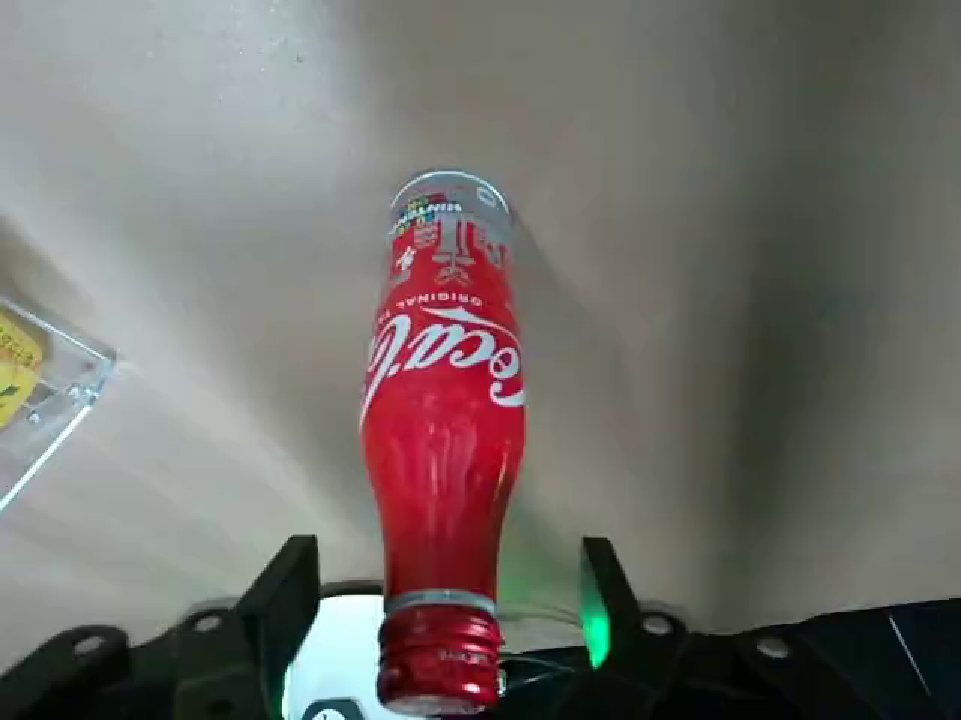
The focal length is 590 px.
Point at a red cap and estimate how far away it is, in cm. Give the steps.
Location: (439, 660)
Edges: (380, 661), (496, 661)
Size in the image = 496 − 380 = 116 px
Physical size ≈ 2.6 cm
Distance from the camera = focal length × physical size ÷ size in the image = 590 × 2.6 ÷ 116 = 13.2 cm
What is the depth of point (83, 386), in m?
0.321
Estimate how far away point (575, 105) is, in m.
0.215
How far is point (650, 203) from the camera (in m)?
0.246
